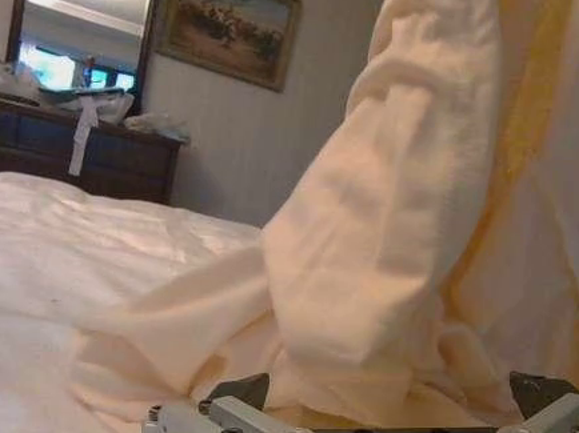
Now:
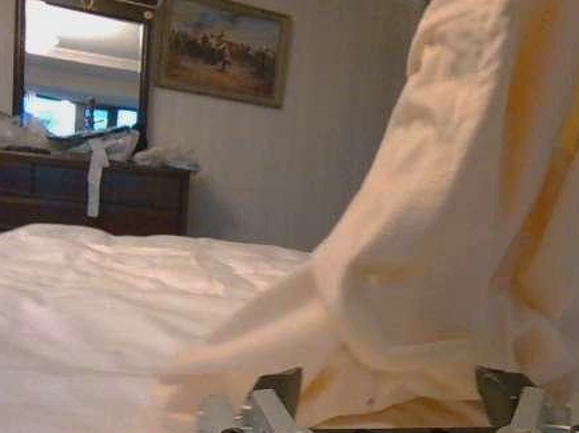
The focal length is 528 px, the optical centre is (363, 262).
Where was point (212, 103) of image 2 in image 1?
[212, 77]
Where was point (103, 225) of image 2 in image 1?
[81, 184]
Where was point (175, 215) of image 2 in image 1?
[160, 184]
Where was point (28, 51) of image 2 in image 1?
[30, 0]
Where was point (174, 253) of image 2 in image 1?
[145, 219]
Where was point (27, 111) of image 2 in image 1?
[21, 60]
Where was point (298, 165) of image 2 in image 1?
[290, 152]
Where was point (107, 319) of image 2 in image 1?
[53, 267]
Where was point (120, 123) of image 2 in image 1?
[117, 86]
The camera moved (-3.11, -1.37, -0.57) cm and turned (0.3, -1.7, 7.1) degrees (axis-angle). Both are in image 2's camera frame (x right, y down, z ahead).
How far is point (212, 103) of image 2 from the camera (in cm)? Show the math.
In image 1: (212, 77)
Lens distortion: small
Corrected for the turn = (212, 77) rotated by (-0.3, 1.7, -7.1) degrees = (208, 101)
Shift in x = 208 − 212 = -4 px, too small to triangulate
Depth by eye ≈ 345.3 cm
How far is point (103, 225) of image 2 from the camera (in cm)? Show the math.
In image 1: (81, 184)
Lens distortion: small
Corrected for the turn = (81, 184) rotated by (-0.3, 1.7, -7.1) degrees = (94, 222)
Shift in x = 94 − 103 = -9 px, too small to triangulate
Depth by eye ≈ 284.4 cm
